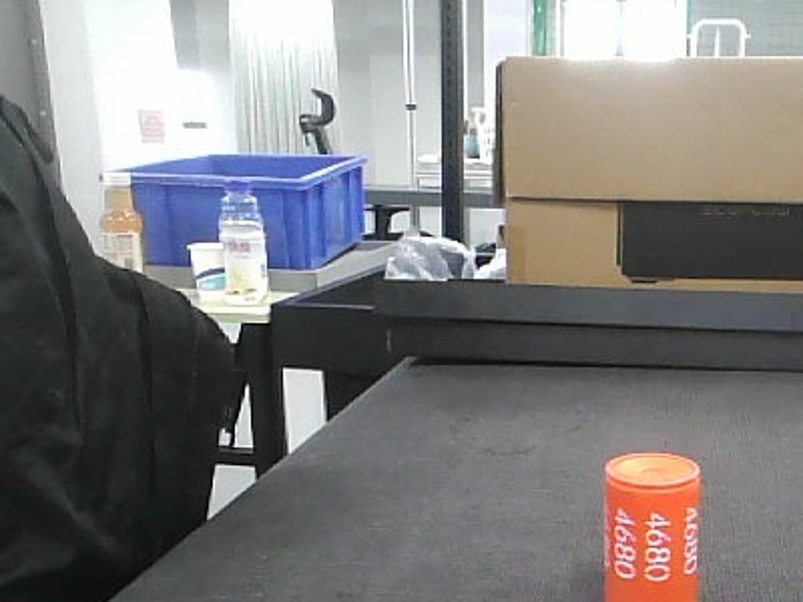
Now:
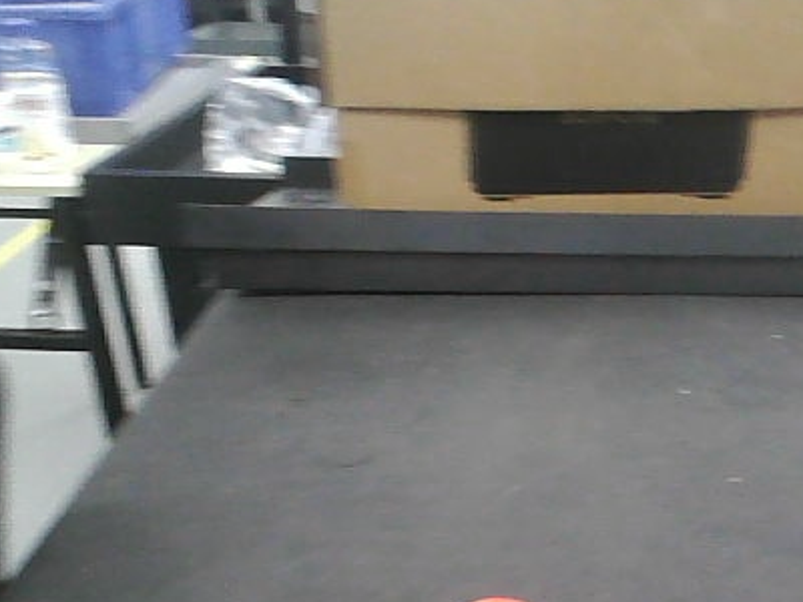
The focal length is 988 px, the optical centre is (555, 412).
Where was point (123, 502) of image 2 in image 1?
[317, 467]
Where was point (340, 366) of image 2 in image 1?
[501, 401]
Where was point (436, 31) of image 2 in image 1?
[602, 133]
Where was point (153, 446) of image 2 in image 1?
[341, 439]
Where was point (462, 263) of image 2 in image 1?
[610, 336]
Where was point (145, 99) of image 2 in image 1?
[329, 264]
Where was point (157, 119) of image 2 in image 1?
[338, 279]
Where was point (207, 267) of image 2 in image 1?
[391, 337]
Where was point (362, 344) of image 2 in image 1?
[520, 390]
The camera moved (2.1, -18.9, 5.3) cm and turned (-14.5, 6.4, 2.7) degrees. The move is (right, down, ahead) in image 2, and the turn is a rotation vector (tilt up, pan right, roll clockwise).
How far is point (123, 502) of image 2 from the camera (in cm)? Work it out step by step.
In image 1: (317, 467)
Lens distortion: small
With the camera's turn undone = (317, 467) rotated by (14.5, -6.4, -2.7) degrees = (188, 226)
Parallax in y = 226 − 502 = -276 px
Pixels from centre = 226 − 412 = -186 px
Depth = (focal length × move down − pixels from centre × move ahead) ÷ parallax = (988 × (-18.9) − (-186) × 5.3) ÷ (-276) = (-18673.2 − (-985.8)) ÷ (-276) = -17687.4 ÷ (-276) = 64.1 cm
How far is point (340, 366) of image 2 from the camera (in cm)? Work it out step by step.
In image 1: (501, 401)
Lens distortion: small
With the camera's turn undone = (501, 401) rotated by (14.5, -6.4, -2.7) degrees = (378, 148)
Parallax in y = 148 − 366 = -218 px
Pixels from centre = 148 − 412 = -264 px
Depth = (focal length × move down − pixels from centre × move ahead) ÷ parallax = (988 × (-18.9) − (-264) × 5.3) ÷ (-218) = (-18673.2 − (-1399.2)) ÷ (-218) = -17274 ÷ (-218) = 79.2 cm
